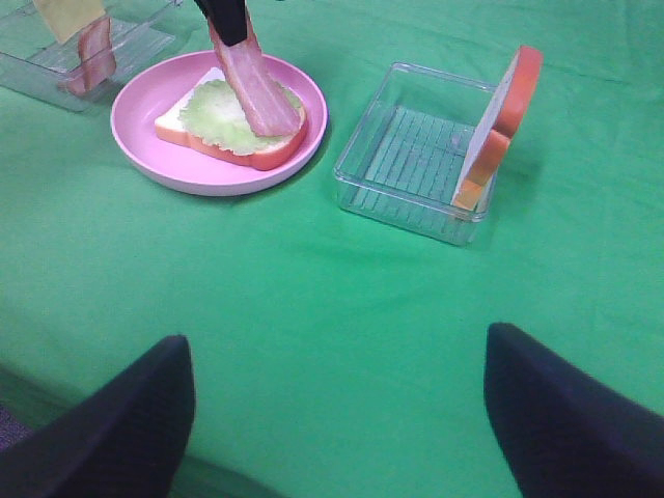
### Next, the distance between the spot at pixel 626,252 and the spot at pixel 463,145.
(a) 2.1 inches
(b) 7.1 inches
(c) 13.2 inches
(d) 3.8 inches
b

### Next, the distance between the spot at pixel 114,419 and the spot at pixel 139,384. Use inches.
0.4 inches.

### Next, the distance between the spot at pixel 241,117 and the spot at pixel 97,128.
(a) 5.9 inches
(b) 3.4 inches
a

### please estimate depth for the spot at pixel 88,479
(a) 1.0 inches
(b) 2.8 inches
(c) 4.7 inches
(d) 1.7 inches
b

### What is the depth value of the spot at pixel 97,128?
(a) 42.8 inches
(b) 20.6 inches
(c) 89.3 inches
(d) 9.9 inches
b

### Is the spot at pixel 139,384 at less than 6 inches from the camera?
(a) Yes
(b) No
a

